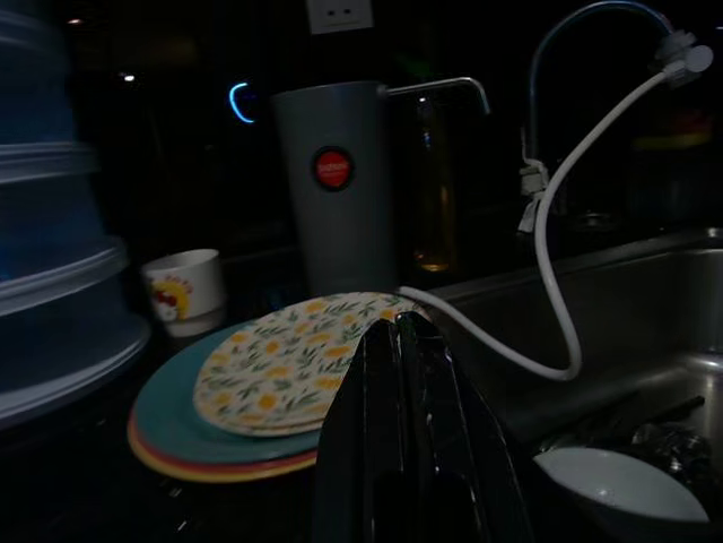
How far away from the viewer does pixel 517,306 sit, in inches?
Roughly 22.8 inches
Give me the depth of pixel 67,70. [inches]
Roughly 18.5 inches
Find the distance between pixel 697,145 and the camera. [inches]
Roughly 25.0 inches
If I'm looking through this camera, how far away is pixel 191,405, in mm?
Roughly 321 millimetres
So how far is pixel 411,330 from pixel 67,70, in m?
Roughly 0.540 metres
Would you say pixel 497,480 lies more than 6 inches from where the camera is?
No
